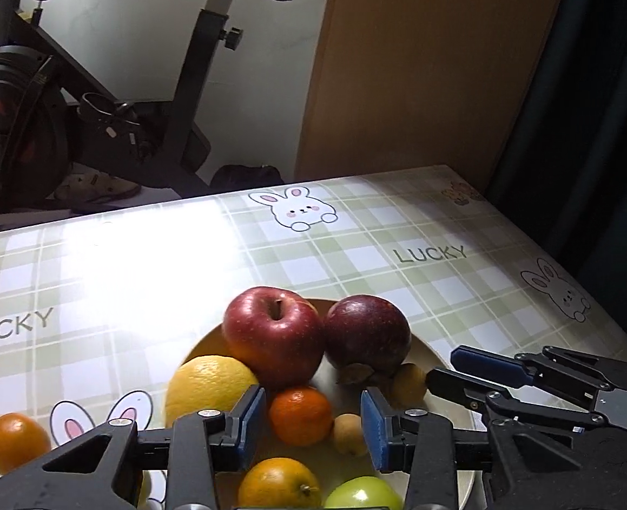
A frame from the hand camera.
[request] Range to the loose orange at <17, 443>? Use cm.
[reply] 15.6 cm
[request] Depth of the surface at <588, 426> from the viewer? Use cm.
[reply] 16.0 cm
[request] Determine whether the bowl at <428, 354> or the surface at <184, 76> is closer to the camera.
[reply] the bowl at <428, 354>
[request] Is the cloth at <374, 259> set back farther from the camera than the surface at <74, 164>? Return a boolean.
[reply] false
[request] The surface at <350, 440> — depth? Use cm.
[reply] 20.9 cm
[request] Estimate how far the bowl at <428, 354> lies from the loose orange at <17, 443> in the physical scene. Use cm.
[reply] 26.9 cm
